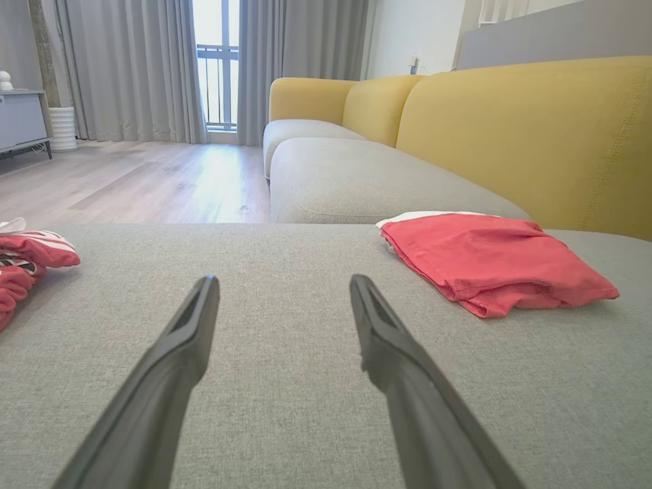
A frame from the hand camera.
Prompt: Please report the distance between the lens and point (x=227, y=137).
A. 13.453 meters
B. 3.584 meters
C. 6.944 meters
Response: B. 3.584 meters

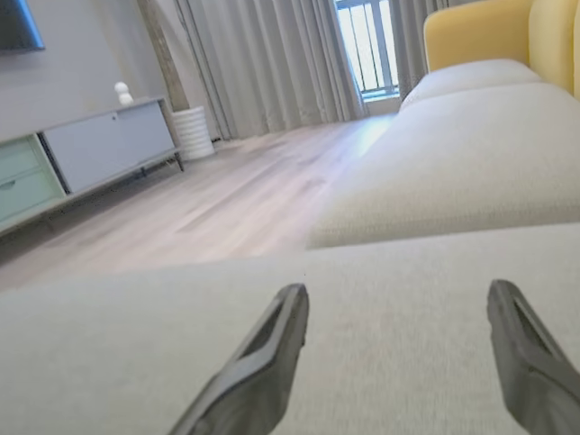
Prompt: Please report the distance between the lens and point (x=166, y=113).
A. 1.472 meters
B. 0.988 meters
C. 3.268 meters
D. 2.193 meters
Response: C. 3.268 meters

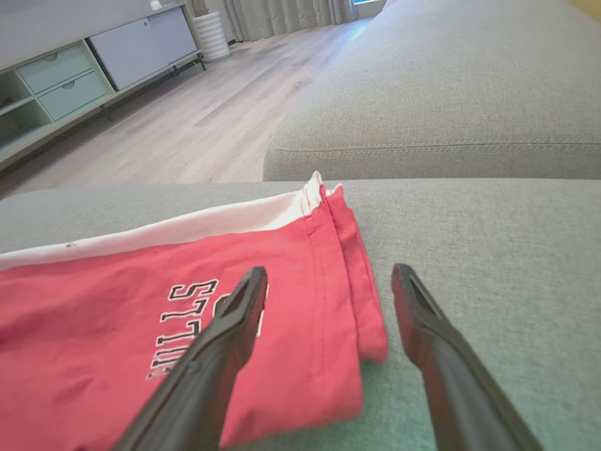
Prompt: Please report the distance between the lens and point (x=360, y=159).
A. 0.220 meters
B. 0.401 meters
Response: B. 0.401 meters

